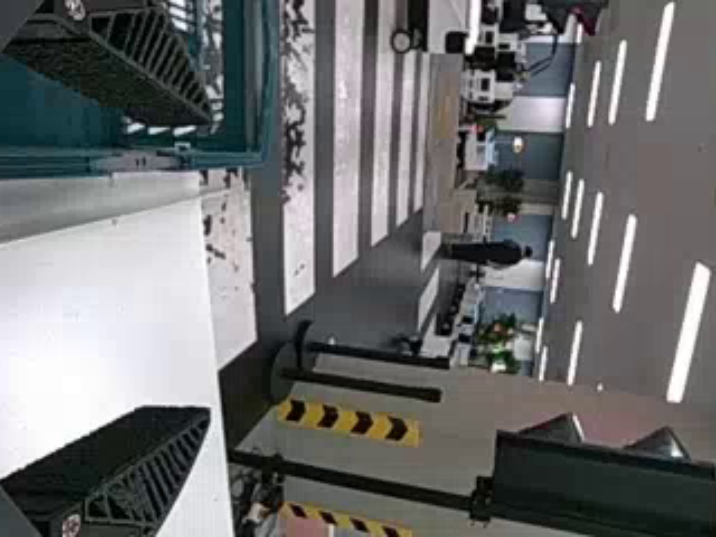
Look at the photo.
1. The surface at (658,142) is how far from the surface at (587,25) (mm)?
~1639 mm.
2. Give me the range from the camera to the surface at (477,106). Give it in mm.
~9623 mm.
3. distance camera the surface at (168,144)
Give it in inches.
~18.1 in.
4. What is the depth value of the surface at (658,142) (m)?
~5.115 m.
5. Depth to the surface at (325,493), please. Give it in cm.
~273.0 cm.
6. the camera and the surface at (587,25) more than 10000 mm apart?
No.
